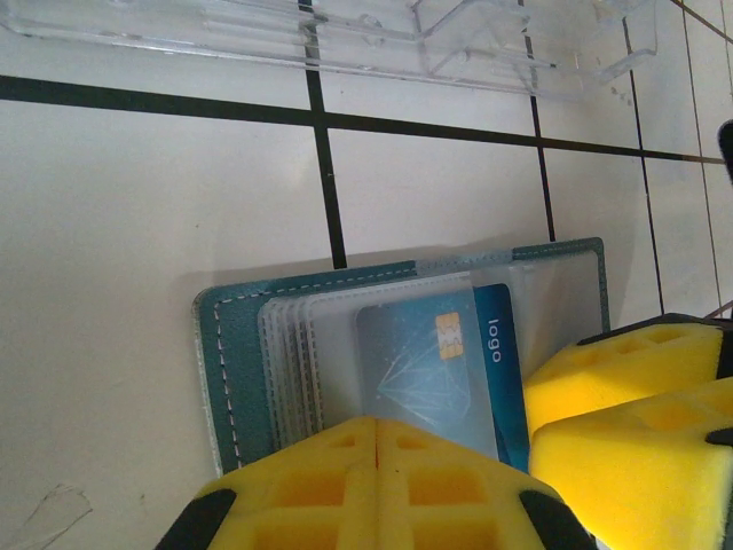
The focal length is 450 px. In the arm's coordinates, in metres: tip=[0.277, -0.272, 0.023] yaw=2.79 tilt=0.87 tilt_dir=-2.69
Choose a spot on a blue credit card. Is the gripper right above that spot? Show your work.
Blue credit card: at (435, 367)
Where the gripper would land: (330, 430)
Offset right in the image: about 0.022 m
Offset up in the image: about 0.013 m
Image right, in the arm's axes = (cos(yaw), sin(yaw)) = (cos(2.79), sin(2.79)) = (-0.939, 0.344)
Image up, in the arm's axes = (-sin(yaw), cos(yaw)) = (-0.344, -0.939)
Move = offset right * image right + offset up * image up = 0.022 * (-0.939, 0.344) + 0.013 * (-0.344, -0.939) = (-0.025, -0.005) m
Target = tip + move = (0.277, -0.272) + (-0.025, -0.005) = (0.252, -0.277) m
Distance to move = sqrt((-0.025)^2 + (-0.005)^2) = 0.025 m
Lined up (within 0.02 m)? 0.025 >= 0.02, so no
